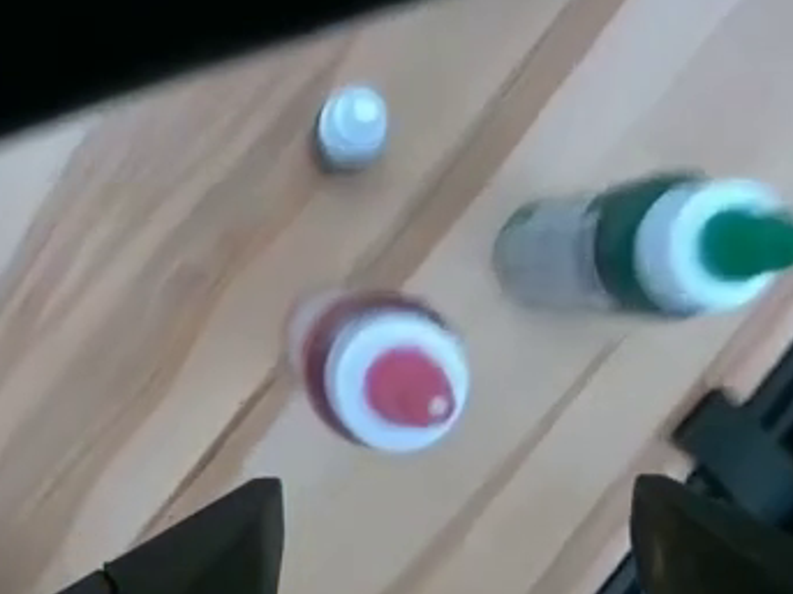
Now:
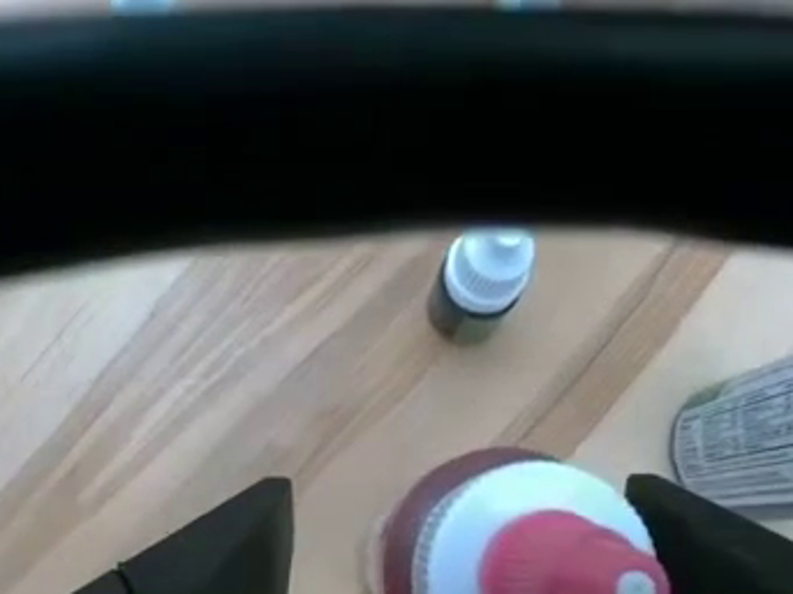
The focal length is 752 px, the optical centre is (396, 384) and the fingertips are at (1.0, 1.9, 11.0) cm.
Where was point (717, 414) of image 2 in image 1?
[524, 236]
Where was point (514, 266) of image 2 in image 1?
[372, 135]
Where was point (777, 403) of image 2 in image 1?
[558, 238]
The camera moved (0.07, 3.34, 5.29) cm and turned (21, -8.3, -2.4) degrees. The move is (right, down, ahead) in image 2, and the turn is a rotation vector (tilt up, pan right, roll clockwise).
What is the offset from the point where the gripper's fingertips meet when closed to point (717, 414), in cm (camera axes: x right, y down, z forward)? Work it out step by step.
Match in image 1: (524, 236)
Lens distortion: small
Without the rotation = (524, 236) rotated by (-21, 8.3, 2.4) degrees = (641, 523)
Parallax in y = 523 - 414 = 109 px
Pixels from centre = 523 - 384 = 139 px
Depth = (focal length * move down - pixels from centre * move ahead) / parallax = (752 * 3.34 - 139 * 5.29) / 109 = (2511.68 - 735.31) / 109 = 1776.37 / 109 = 16.3 cm
Right of the camera = (x - centre x) * depth / focal length = (717 - 396) * 16.3 / 752 = 7.0 cm
Down from the camera = (y - centre y) * depth / focal length = (414 - 384) * 16.3 / 752 = 0.7 cm
From the fingertips = (right, down, depth) - fingertips = (7.0, 0.7, 16.3) - (1.0, 1.9, 11.0) = (6.0, -1.2, 5.3) cm
Is that point where the fingertips would close? no
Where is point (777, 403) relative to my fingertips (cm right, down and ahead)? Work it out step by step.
Match in image 1: (558, 238)
Lens distortion: small
Without the rotation = (558, 238) rotated by (-21, 8.3, 2.4) degrees = (678, 527)
Parallax in y = 527 - 403 = 124 px
Pixels from centre = 527 - 384 = 143 px
Depth = (focal length * move down - pixels from centre * move ahead) / parallax = (752 * 3.34 - 143 * 5.29) / 124 = (2511.68 - 756.47) / 124 = 1755.21 / 124 = 14.2 cm
Right of the camera = (x - centre x) * depth / focal length = (777 - 396) * 14.2 / 752 = 7.2 cm
Down from the camera = (y - centre y) * depth / focal length = (403 - 384) * 14.2 / 752 = 0.4 cm
From the fingertips = (right, down, depth) - fingertips = (7.2, 0.4, 14.2) - (1.0, 1.9, 11.0) = (6.2, -1.5, 3.2) cm
Is that point where the fingertips would close? no
